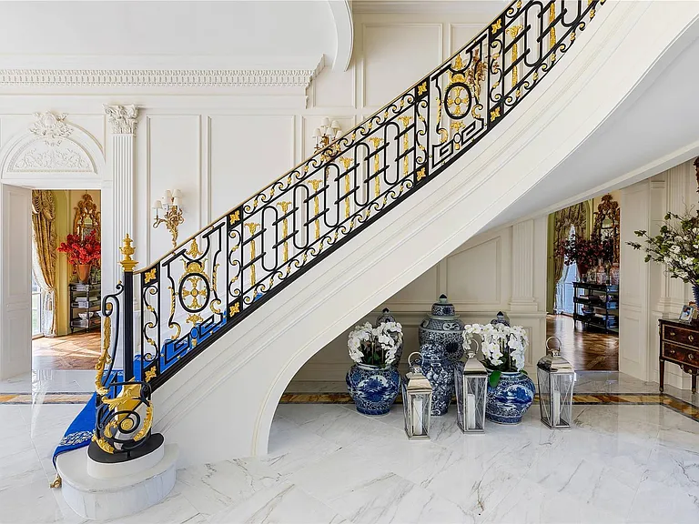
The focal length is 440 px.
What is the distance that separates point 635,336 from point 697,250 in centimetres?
144

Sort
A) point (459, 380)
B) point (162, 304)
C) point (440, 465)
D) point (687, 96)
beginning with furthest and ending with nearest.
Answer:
1. point (162, 304)
2. point (459, 380)
3. point (440, 465)
4. point (687, 96)

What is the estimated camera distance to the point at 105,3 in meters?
4.06

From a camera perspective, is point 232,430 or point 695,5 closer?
point 695,5

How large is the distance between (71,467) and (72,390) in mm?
2463

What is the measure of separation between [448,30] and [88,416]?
16.6 ft

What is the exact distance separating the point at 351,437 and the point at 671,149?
3.08m

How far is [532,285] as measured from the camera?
4.93m

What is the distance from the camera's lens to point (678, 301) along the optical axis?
4.63 metres

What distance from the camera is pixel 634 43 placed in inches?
81.9

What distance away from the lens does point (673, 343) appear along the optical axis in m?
4.33

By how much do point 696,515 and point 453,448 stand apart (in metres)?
1.40

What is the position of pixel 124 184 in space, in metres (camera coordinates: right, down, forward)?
(-2.50, -0.86, 4.84)

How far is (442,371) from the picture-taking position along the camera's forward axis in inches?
150

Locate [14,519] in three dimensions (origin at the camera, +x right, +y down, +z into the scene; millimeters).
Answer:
(-1800, 1384, 2338)

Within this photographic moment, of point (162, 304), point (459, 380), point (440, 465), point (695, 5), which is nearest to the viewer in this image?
point (695, 5)

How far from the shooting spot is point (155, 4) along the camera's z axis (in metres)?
4.07

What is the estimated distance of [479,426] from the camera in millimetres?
3500

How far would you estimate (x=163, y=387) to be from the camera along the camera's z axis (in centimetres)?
294

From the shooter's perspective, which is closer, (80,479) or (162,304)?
(80,479)

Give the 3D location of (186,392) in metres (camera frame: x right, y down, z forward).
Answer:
(-1.11, 0.89, 2.97)

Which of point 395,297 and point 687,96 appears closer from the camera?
point 687,96

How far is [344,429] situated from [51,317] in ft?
23.0
